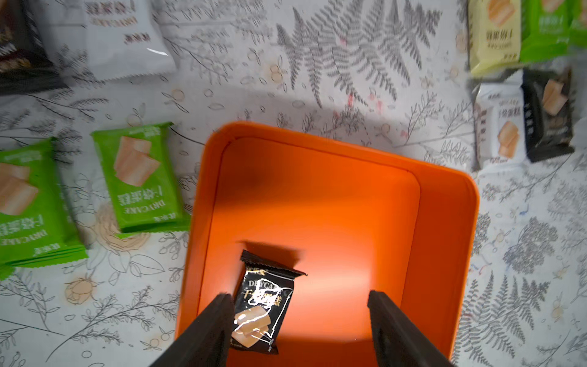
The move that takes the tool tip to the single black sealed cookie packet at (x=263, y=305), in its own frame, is 2.5 cm left, 6.2 cm down and 4.0 cm forward.
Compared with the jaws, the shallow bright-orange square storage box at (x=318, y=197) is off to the right.
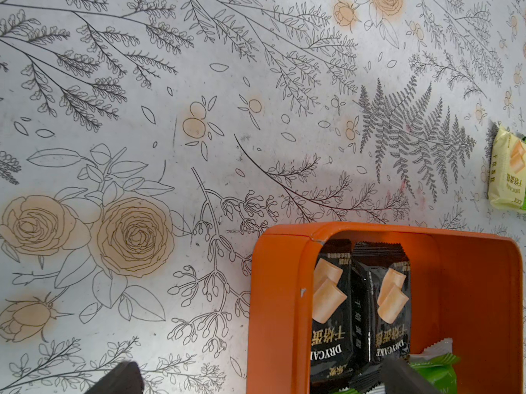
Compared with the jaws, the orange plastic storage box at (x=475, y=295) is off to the right.
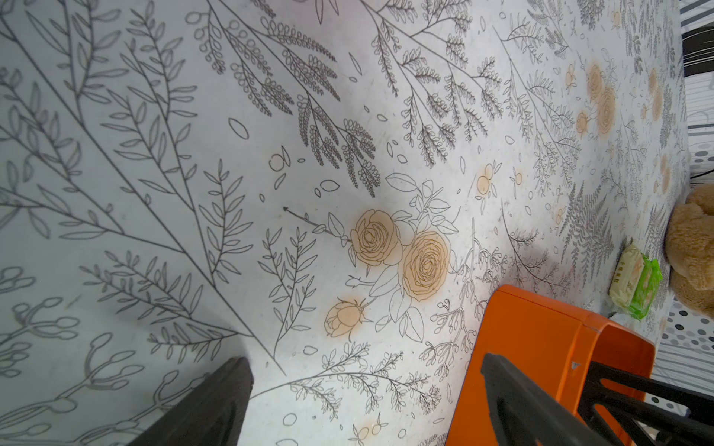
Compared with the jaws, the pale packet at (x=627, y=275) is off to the right.
